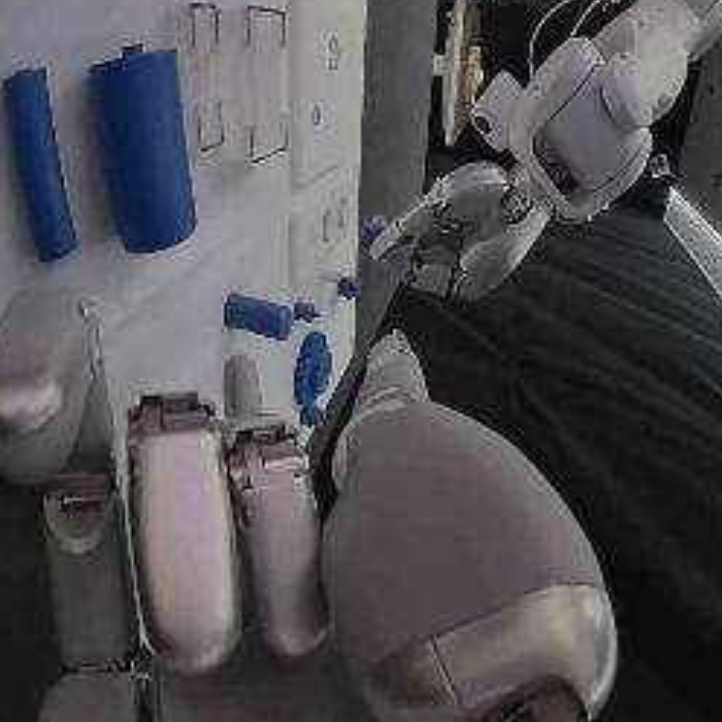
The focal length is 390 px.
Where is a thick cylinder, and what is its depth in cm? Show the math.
Location: (135, 100)
Endpoints: (130, 50), (156, 252)
Apparent size = sqrt((156 - 130)**2 + (252 - 50)**2) = 204 px
Actual size ~ 5.8 cm
Distance = focal length * actual size / apparent size = 390 * 5.8 / 204 = 11.1 cm
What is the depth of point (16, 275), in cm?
10.1
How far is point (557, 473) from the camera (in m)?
0.878
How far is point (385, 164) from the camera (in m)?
0.501
